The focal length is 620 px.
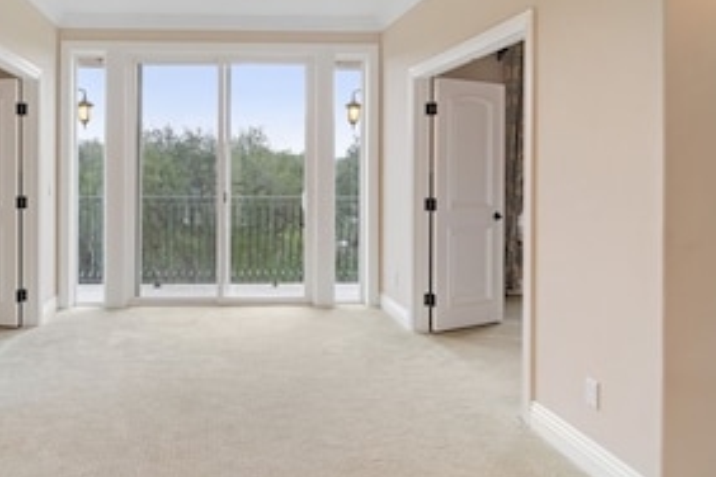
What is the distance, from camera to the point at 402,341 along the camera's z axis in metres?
4.90

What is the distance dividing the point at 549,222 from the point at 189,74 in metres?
3.62

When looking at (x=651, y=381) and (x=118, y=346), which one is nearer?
(x=651, y=381)

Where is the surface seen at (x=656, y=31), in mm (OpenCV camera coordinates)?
(1038, -772, 2440)

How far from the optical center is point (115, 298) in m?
5.36

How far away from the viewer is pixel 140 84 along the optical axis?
17.4 ft

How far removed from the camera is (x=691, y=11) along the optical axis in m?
2.38

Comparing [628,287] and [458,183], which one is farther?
[458,183]

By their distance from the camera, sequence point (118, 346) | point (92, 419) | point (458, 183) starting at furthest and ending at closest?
point (458, 183) > point (118, 346) > point (92, 419)

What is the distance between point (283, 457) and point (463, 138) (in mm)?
3095

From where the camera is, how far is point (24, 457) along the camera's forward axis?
2.70m

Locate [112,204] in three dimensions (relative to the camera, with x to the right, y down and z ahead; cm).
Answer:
(-223, -32, 527)

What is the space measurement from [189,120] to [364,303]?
235 cm

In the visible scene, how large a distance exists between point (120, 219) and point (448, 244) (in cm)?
280

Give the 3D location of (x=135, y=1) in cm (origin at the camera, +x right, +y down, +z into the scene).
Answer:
(-186, -198, 474)

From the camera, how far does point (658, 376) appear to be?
2.58 m

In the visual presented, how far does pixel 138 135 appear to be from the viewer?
17.6 ft

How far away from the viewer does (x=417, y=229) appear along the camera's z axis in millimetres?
5101

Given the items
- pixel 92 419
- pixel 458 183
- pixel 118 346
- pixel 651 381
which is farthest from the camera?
pixel 458 183

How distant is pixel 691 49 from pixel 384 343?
2976 millimetres

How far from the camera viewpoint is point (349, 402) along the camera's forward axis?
3670 mm

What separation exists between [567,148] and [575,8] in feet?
2.01

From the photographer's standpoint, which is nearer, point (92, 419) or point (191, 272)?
point (92, 419)
